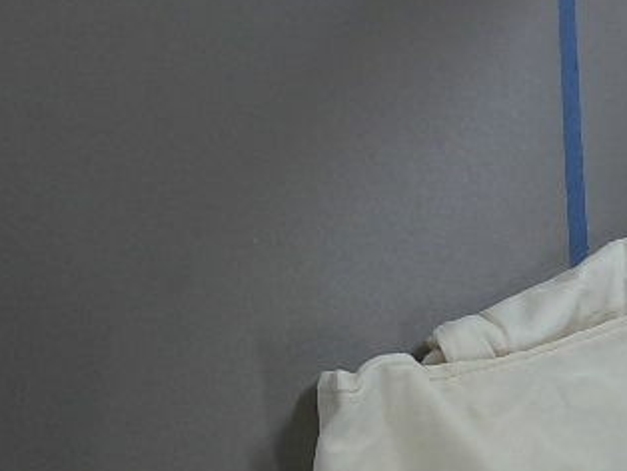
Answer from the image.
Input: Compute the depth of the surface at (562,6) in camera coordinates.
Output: 46.9 centimetres
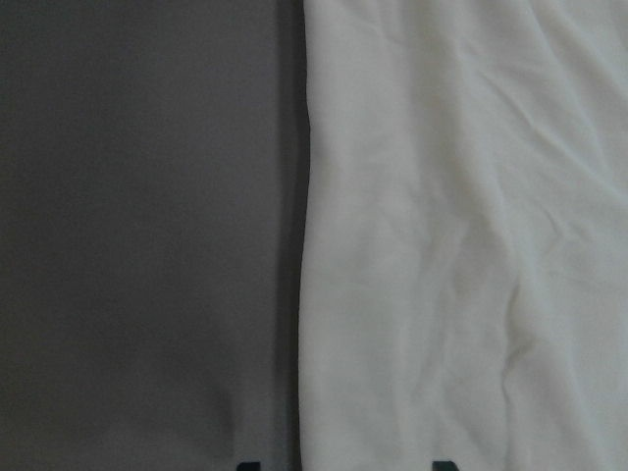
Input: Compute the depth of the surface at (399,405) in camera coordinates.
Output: 16.7 centimetres
